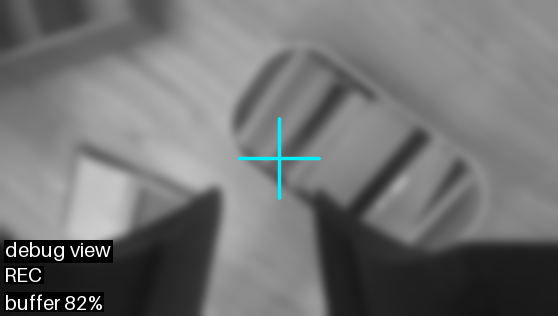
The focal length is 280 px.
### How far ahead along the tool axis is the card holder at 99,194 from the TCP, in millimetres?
Approximately 76 mm.

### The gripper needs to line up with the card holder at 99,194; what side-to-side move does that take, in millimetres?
178 mm to the left.

